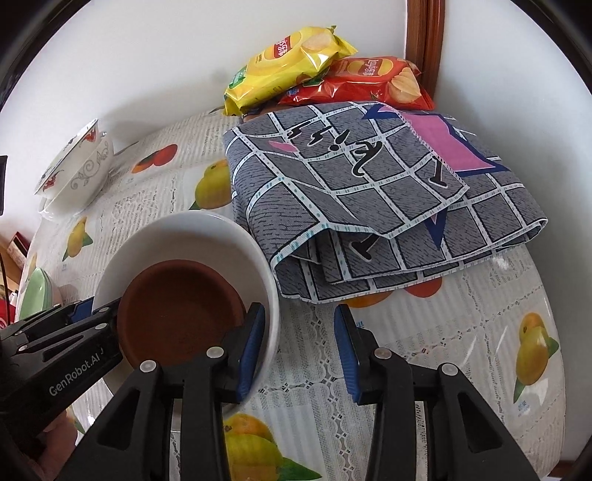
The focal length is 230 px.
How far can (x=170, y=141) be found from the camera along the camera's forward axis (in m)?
0.291

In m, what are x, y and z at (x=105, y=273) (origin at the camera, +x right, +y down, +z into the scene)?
(-0.127, 0.014, 0.107)

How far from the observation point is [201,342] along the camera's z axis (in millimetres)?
113

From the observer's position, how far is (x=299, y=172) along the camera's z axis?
0.468ft

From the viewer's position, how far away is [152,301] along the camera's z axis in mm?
110

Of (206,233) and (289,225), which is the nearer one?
(289,225)

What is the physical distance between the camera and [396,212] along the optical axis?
0.146m

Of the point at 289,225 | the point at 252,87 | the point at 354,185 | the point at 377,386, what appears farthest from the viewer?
the point at 252,87

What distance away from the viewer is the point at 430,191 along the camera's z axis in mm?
152

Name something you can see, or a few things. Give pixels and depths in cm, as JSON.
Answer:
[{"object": "matte brown dish", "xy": [178, 315], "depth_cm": 11.5}, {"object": "bowl", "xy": [178, 237], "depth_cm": 13.0}, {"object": "folded grey cloth", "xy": [370, 207], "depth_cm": 14.7}]

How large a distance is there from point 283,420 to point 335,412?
33 millimetres

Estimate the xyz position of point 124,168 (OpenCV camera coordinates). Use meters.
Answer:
(-0.298, -0.142, 0.280)

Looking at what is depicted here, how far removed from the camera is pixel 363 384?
2.51 inches

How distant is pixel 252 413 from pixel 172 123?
46.4 centimetres

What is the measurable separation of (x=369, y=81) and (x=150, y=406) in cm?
32.5

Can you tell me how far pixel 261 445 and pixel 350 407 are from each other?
0.210 feet

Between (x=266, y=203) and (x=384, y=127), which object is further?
(x=384, y=127)

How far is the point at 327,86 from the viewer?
232mm
